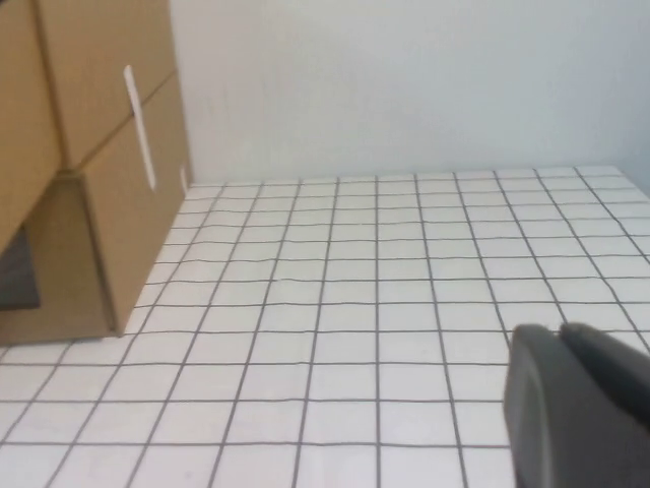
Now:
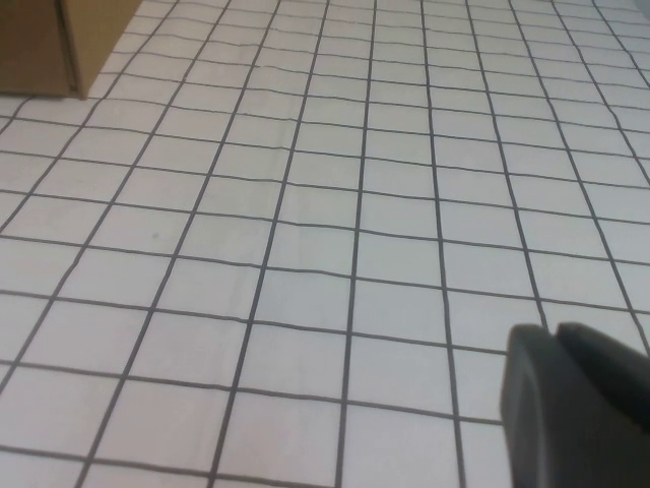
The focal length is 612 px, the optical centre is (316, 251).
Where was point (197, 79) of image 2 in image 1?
[222, 301]
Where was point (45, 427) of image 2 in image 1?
out of view
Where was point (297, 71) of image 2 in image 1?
[311, 280]
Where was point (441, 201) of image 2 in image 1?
[459, 404]
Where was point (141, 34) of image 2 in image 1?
[171, 262]
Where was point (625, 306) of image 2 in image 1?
out of view
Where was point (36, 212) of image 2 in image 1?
[80, 463]
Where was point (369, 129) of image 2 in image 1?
[382, 332]
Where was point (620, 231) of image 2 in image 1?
hidden
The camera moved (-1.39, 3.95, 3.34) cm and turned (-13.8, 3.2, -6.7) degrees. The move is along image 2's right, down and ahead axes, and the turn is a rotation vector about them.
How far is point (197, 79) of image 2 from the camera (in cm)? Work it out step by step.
In image 1: (222, 301)
Lens distortion: small
With the camera's turn undone = (222, 301) rotated by (13.8, -3.2, 6.7) degrees = (189, 139)
Disparity in y = 139 - 79 = 60 px
Pixels from centre = 139 - 251 = -112 px
Depth = (focal length * move down - pixels from centre * move ahead) / disparity = (612 * 3.95 - (-112) * 3.34) / 60 = (2417.4 - (-374.08)) / 60 = 2791.48 / 60 = 46.5 cm
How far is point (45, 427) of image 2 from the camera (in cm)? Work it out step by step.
In image 1: out of view, so can't triangulate
Estimated depth: about 24.5 cm
